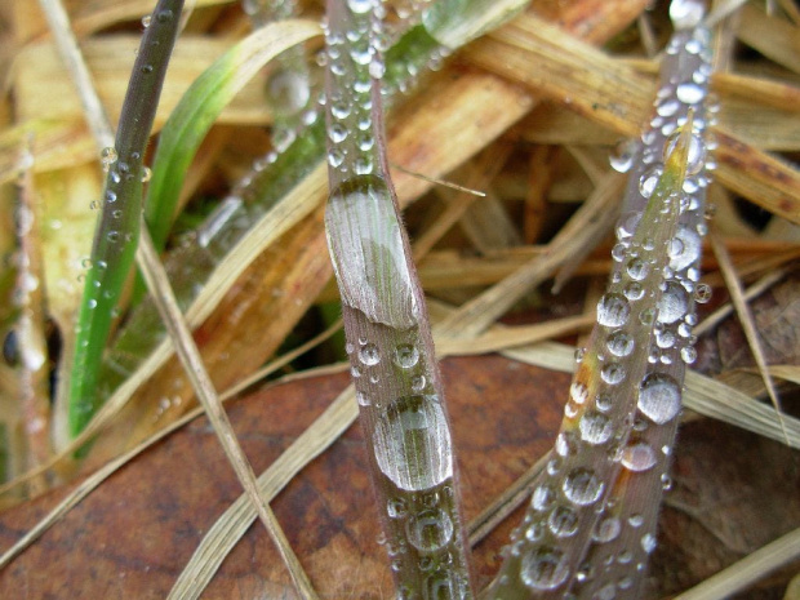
3D dist the dew drop on grass at column 414, row 443 to the reflective water bead at column 660, row 398 = 1.2 cm
the dew drop on grass at column 414, row 443 distance from viewpoint = 4.5 cm
depth to the reflective water bead at column 660, row 398 = 4.7 cm
Distance (the surface at column 160, row 414, the dried grass blade at column 746, row 321) = 3.4 cm
the surface at column 751, row 316–the curved grass blade at column 207, row 114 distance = 3.3 cm
